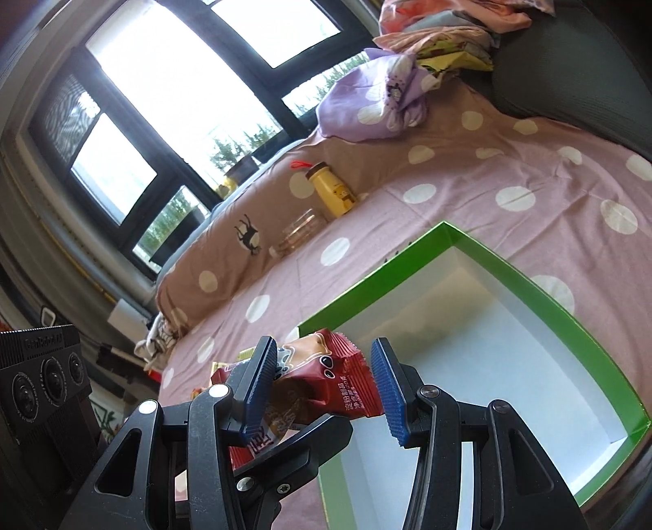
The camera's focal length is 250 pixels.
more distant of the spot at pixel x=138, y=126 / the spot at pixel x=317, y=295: The spot at pixel x=138, y=126
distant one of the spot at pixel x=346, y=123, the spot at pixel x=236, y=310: The spot at pixel x=236, y=310
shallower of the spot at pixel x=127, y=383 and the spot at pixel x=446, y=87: The spot at pixel x=446, y=87
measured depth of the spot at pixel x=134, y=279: 119.9 centimeters
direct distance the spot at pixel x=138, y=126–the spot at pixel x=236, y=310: 117.2 centimeters
